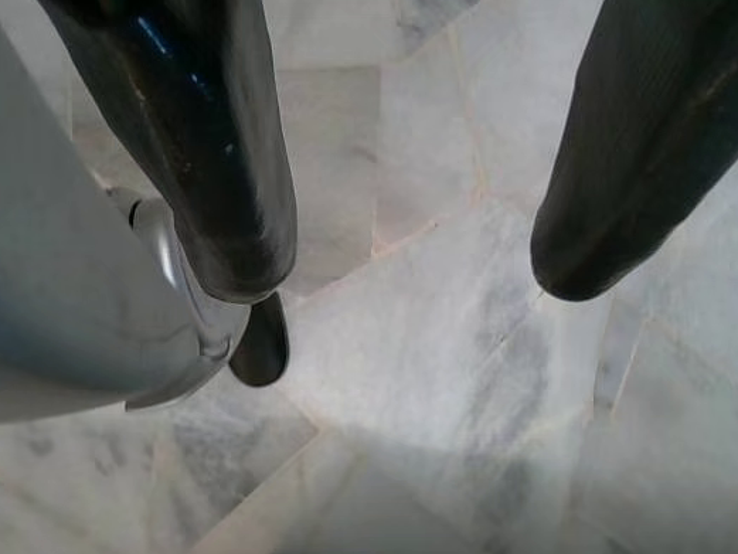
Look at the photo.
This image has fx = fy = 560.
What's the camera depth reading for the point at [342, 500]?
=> ~60.3 centimetres.
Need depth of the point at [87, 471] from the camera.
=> ~58.8 centimetres.
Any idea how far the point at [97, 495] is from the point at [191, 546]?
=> ~11.5 centimetres.
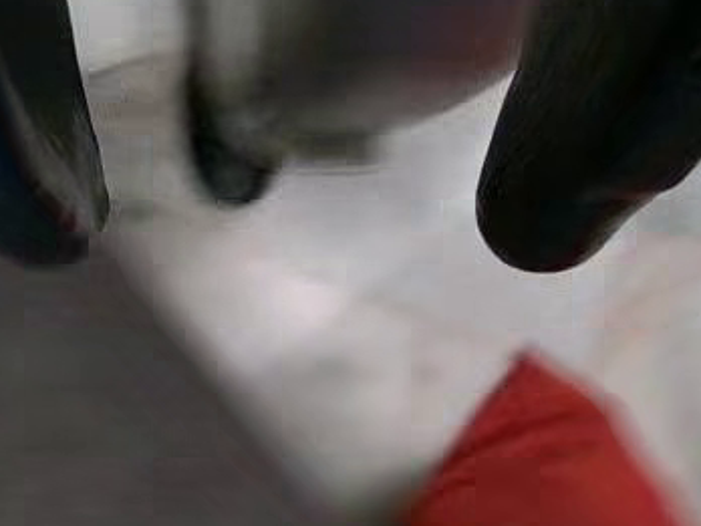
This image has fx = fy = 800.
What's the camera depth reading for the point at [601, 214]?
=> ~8.6 centimetres.
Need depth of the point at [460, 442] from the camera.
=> ~56.5 centimetres.
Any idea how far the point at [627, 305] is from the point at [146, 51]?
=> ~44.1 centimetres.
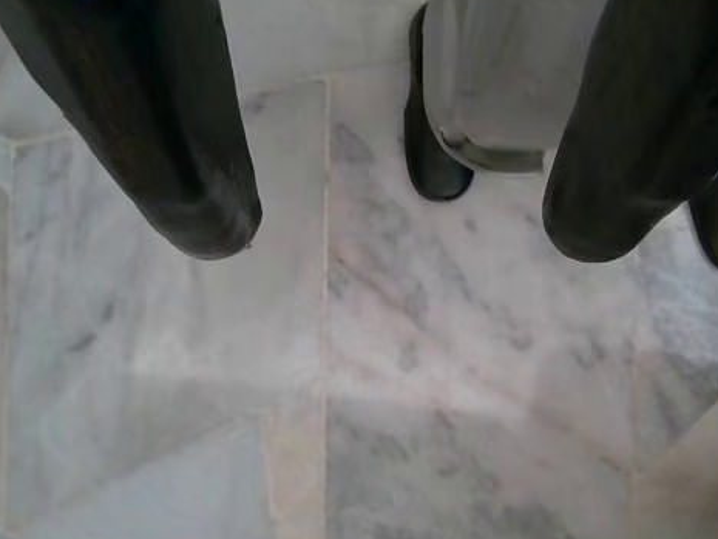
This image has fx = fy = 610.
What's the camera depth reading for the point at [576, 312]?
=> ~61.2 centimetres.
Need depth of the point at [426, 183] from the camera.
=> ~59.7 centimetres.
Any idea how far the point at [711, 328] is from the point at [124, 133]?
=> ~66.7 centimetres.
